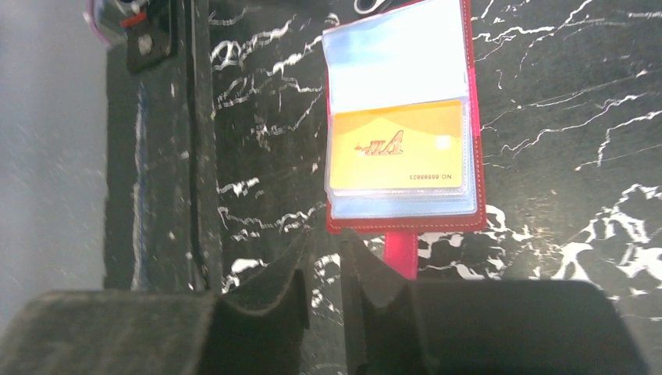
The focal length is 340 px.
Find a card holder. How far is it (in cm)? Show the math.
Pixel: (403, 183)
Edge pixels: (328, 120), (477, 114)
Apparent size = √((477 - 328)² + (120 - 114)²) = 149 px
Actual size ≈ 9.9 cm
Depth = focal length × actual size / apparent size = 340 × 9.9 / 149 = 22.6 cm
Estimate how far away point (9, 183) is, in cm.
46.3
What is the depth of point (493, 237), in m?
0.198
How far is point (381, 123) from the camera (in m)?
0.228
